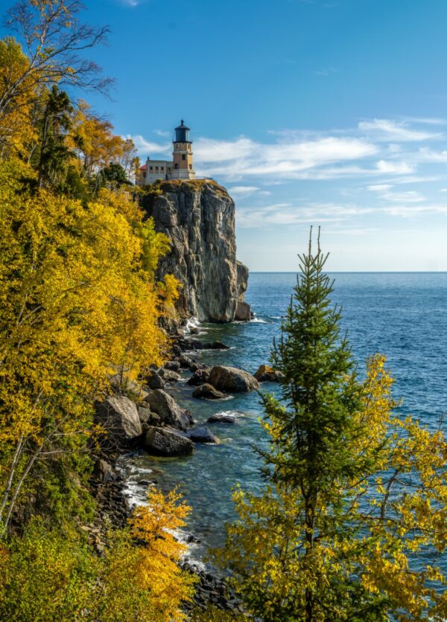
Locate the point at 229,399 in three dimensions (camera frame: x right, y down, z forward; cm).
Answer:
(59, 945, 4809)

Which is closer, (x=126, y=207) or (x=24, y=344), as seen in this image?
(x=24, y=344)

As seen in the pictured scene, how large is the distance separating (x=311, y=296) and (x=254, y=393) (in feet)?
127

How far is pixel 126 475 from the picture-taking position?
96.3 ft

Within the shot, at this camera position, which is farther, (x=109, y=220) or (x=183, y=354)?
(x=183, y=354)

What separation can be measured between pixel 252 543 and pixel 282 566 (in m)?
1.13

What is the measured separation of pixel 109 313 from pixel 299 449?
683 inches

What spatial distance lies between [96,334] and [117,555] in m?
9.00

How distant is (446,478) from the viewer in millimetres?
10023

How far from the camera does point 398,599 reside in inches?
340

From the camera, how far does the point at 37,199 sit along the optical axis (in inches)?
787

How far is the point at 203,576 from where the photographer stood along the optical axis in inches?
811

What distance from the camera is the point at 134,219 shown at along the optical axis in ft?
193

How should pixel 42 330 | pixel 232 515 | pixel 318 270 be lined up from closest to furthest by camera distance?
1. pixel 318 270
2. pixel 42 330
3. pixel 232 515

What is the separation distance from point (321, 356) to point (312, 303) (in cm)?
164

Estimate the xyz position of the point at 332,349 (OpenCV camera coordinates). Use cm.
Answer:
(348, 122, 1447)

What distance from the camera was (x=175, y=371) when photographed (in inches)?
2286

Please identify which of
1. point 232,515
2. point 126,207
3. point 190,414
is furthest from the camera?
point 126,207

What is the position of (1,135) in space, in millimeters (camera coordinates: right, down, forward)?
(-8062, -6409, 16484)

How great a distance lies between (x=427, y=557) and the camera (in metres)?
22.7

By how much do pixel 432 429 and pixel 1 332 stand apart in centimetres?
3292

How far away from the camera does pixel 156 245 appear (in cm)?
6381

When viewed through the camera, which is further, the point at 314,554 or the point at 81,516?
the point at 81,516
